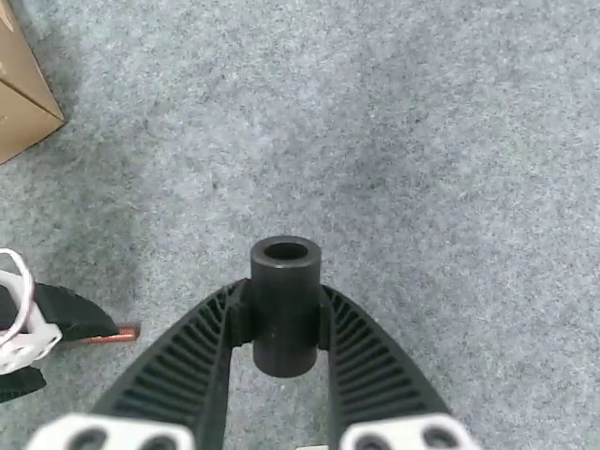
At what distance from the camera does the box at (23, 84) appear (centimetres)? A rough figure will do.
27
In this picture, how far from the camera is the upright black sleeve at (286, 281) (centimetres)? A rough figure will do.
11
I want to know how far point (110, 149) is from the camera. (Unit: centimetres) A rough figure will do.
31
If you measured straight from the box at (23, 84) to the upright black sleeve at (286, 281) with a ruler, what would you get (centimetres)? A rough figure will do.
26
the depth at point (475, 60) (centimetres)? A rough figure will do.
29
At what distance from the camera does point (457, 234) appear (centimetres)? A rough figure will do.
27
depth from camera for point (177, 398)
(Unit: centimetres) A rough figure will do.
8
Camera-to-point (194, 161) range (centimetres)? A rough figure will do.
30
